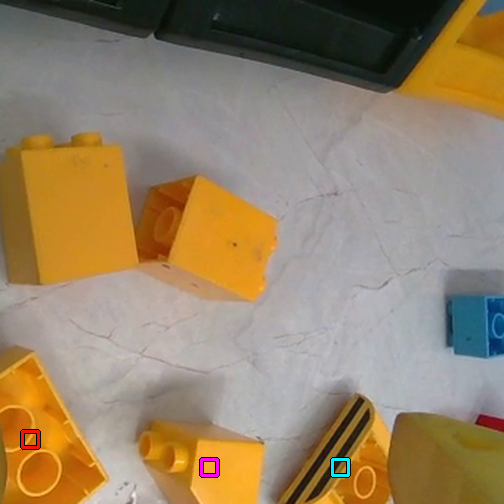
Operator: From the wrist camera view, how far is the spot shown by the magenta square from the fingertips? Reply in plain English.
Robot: The straight-line distance between the gripper tips and the spot shown by the magenta square is 103 mm.
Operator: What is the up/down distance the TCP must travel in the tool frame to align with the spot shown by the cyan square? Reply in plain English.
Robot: In the gripper's frame, the spot shown by the cyan square sits relative to its pointing line, up or down, at 117 mm down.
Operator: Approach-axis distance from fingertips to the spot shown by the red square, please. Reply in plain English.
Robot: The along-axis distance from the fingertips to the spot shown by the red square works out to 57 mm.
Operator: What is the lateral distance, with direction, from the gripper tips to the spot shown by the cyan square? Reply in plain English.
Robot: Relative to the jaws, the side-to-side position of the spot shown by the cyan square is 60 mm right.
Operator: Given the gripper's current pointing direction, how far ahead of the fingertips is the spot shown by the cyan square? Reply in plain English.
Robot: The approach-axis offset between the TCP and the spot shown by the cyan square is 98 mm.
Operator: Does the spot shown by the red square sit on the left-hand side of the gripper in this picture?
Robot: Yep.
